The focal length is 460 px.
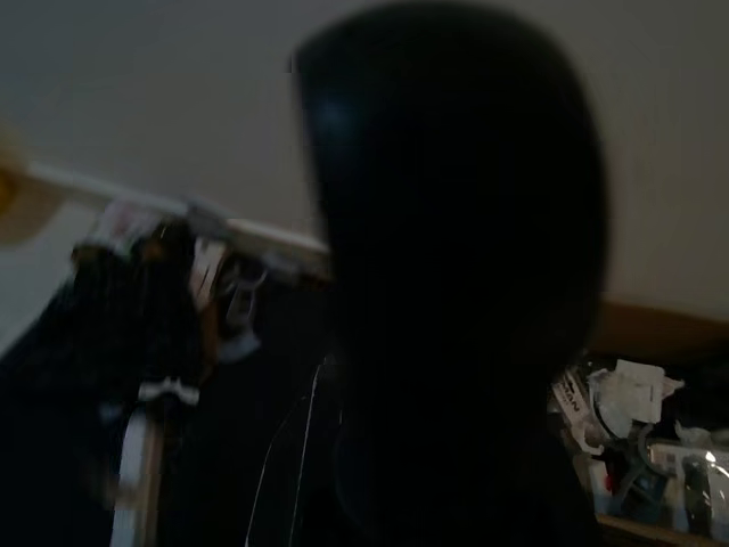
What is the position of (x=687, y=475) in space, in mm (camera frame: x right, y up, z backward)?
(374, -238, -526)

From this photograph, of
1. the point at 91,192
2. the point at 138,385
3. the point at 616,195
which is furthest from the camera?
the point at 91,192

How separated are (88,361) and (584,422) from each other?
0.716 metres

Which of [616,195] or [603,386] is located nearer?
[616,195]

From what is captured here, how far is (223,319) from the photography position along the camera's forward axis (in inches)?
31.11

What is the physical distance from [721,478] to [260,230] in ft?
2.336

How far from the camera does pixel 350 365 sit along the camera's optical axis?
10.0 cm

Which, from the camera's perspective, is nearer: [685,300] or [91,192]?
[685,300]

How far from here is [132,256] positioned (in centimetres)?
76.2

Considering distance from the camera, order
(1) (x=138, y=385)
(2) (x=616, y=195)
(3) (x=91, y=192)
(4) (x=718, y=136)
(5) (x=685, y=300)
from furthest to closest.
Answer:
(3) (x=91, y=192) > (1) (x=138, y=385) > (5) (x=685, y=300) > (2) (x=616, y=195) > (4) (x=718, y=136)

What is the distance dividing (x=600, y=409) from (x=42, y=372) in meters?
0.809

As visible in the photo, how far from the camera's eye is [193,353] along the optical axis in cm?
72.6

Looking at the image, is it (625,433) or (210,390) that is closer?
(625,433)

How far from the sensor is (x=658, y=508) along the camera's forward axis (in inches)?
20.51

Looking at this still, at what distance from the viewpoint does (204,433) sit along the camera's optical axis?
690 mm

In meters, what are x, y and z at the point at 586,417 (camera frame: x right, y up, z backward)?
(0.281, -0.187, -0.573)

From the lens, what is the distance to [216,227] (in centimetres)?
83.3

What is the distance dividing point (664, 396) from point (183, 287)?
694 mm

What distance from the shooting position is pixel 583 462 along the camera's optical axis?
54.7 centimetres

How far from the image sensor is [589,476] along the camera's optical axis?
53.9 centimetres

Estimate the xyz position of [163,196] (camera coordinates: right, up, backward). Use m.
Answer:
(-0.362, 0.130, -0.857)

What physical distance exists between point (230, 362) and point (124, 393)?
16.1 centimetres

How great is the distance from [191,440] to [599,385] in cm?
57.3
